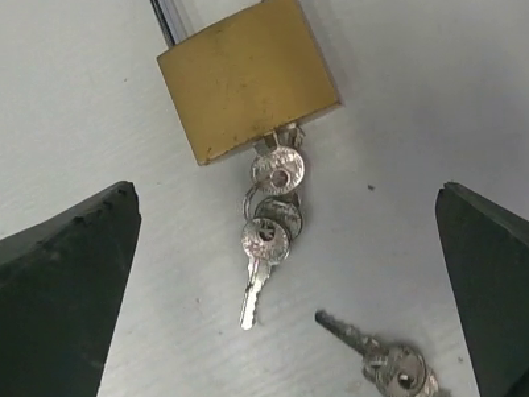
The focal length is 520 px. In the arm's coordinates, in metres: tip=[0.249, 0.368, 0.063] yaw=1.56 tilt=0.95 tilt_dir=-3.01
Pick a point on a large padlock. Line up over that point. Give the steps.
Large padlock: at (248, 75)
Going straight down, the gripper lands at: (312, 186)
Offset right in the picture ≈ -0.020 m
Offset up in the picture ≈ 0.040 m
Picture right, in the arm's axes = (cos(yaw), sin(yaw)) = (cos(1.56), sin(1.56)) = (0.011, 1.000)
Picture up, in the arm's axes = (-sin(yaw), cos(yaw)) = (-1.000, 0.011)
Move = offset right × picture right + offset up × picture up = -0.020 × (0.011, 1.000) + 0.040 × (-1.000, 0.011) = (-0.040, -0.020) m
Goal = tip + move = (0.249, 0.368) + (-0.040, -0.020) = (0.209, 0.348) m
Distance to move = √((-0.040)² + (-0.020)²) = 0.045 m
Lined up before moving (within 0.02 m)? 0.045 ≥ 0.02, so no
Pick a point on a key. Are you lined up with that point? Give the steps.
Key: at (263, 235)
Going straight down, the gripper lands at: (312, 186)
Offset right in the picture ≈ -0.019 m
Offset up in the picture ≈ -0.019 m
Picture right, in the arm's axes = (cos(yaw), sin(yaw)) = (cos(1.56), sin(1.56)) = (0.011, 1.000)
Picture up, in the arm's axes = (-sin(yaw), cos(yaw)) = (-1.000, 0.011)
Move = offset right × picture right + offset up × picture up = -0.019 × (0.011, 1.000) + (-0.019) × (-1.000, 0.011) = (0.019, -0.019) m
Goal = tip + move = (0.249, 0.368) + (0.019, -0.019) = (0.268, 0.349) m
Distance to move = √(0.019² + (-0.019)²) = 0.027 m
Lined up (within 0.02 m)? 0.027 ≥ 0.02, so no
